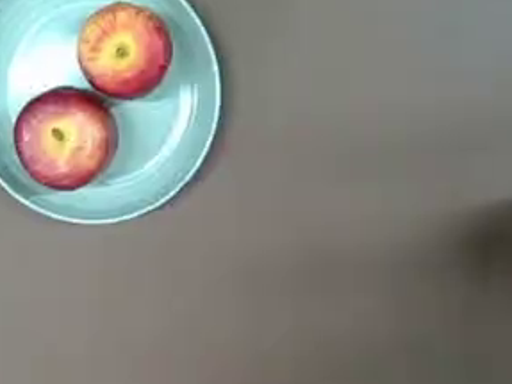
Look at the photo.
> Where should a robot be, right or left of the apple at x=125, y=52, to push it away from the side edge of the picture it's nearest?
A. right B. left
B
> If the arm's fingers were set just wide enough for the green plate at x=22, y=40, would they be too wide for the apple?
A. no B. yes
B
> Which would take less wrapping paper to cover completely, the green plate at x=22, y=40 or the apple?
A. the green plate B. the apple
B
